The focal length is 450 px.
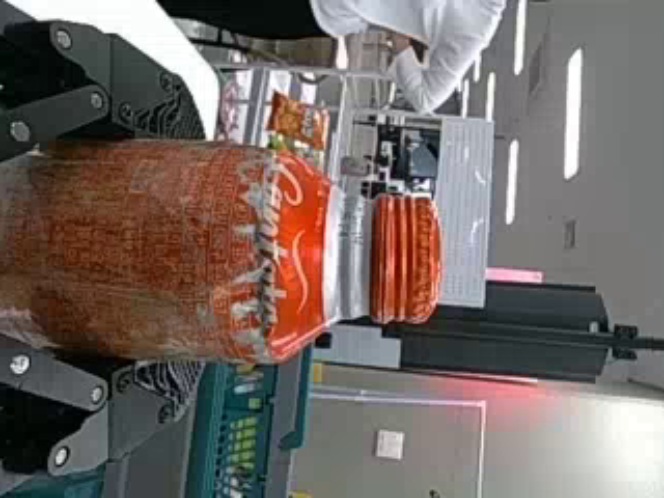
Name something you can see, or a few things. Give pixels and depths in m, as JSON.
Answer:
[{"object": "red-capped bottle", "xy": [181, 250], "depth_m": 0.121}]

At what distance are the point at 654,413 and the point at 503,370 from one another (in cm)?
111.9

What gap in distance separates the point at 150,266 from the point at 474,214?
156.7 centimetres

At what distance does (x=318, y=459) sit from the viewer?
2250 mm

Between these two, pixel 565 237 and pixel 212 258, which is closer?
pixel 212 258

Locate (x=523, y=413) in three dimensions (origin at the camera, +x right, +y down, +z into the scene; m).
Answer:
(0.943, 0.811, 2.127)

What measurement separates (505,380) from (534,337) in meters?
0.863

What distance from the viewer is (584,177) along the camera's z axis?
3809 millimetres

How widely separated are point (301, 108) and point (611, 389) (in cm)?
211.6

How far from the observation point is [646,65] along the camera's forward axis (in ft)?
9.709

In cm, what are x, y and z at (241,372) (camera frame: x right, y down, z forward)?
(-11.0, 15.2, 56.6)

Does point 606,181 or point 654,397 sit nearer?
point 654,397

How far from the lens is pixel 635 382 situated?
2.556 meters

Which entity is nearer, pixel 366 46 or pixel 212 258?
pixel 212 258

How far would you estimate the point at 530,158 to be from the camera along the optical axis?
5482 mm

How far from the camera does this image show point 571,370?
1504mm

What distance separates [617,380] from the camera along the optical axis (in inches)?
101.77

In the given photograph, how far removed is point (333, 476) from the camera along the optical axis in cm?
222.5
